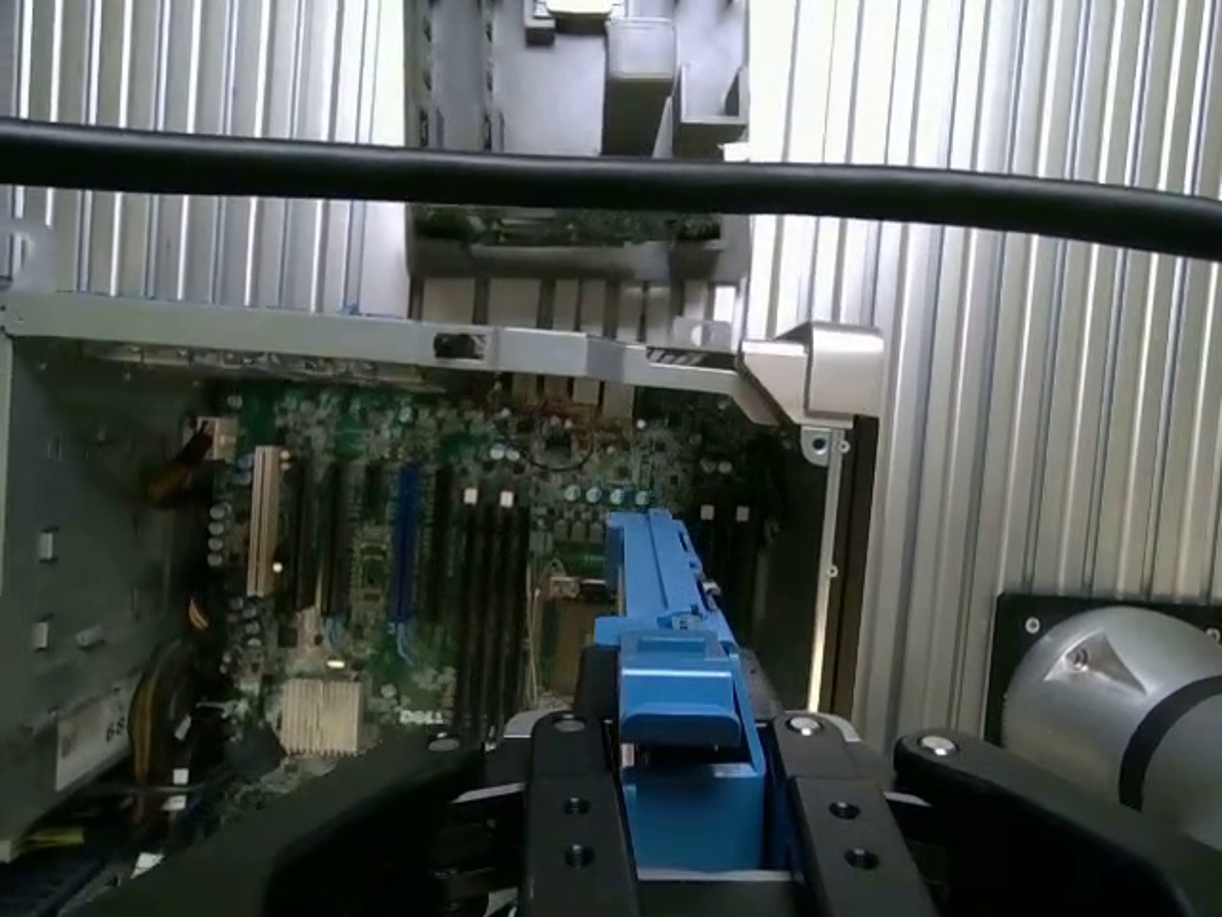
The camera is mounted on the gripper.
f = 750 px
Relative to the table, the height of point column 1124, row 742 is 8.0 cm.
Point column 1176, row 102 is 0.0 cm above the table.
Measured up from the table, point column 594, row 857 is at 38.4 cm.
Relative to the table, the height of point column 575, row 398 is 3.7 cm.
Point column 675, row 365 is 14.9 cm above the table.
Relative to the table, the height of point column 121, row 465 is 8.6 cm.
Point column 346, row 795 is 37.1 cm above the table.
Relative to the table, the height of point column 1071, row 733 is 4.7 cm.
